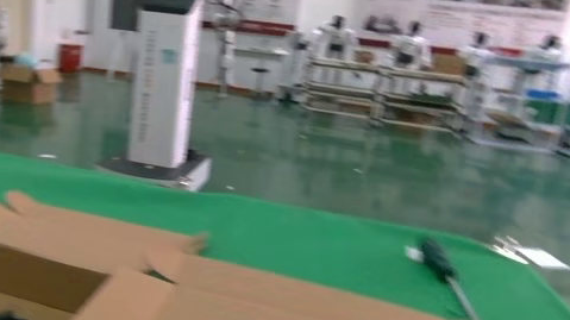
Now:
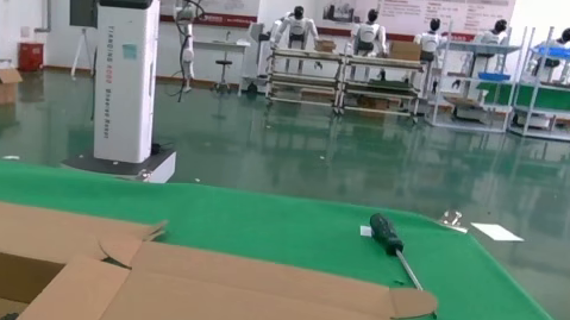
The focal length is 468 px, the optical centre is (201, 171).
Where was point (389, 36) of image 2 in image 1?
[432, 49]
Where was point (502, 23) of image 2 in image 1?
[552, 38]
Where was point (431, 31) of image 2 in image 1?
[476, 45]
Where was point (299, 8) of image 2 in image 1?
[338, 18]
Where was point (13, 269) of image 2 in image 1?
[55, 276]
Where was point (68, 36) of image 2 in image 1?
[107, 39]
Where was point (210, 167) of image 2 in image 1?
[242, 175]
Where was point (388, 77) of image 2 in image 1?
[429, 91]
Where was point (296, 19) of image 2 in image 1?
[336, 29]
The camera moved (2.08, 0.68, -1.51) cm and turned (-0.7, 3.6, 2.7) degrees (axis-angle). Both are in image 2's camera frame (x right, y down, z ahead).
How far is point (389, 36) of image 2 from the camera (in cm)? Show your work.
In image 1: (432, 49)
Lens distortion: small
With the camera's turn undone = (432, 49) rotated by (0.7, -3.6, -2.7) degrees = (391, 37)
Shift in x = 391 - 389 = 2 px, too small to triangulate
Depth ≈ 619.4 cm
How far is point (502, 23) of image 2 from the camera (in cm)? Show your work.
In image 1: (552, 38)
Lens distortion: small
With the camera's turn undone = (552, 38) rotated by (0.7, -3.6, -2.7) degrees = (503, 23)
Shift in x = 503 - 502 = 1 px, too small to triangulate
Depth ≈ 580.4 cm
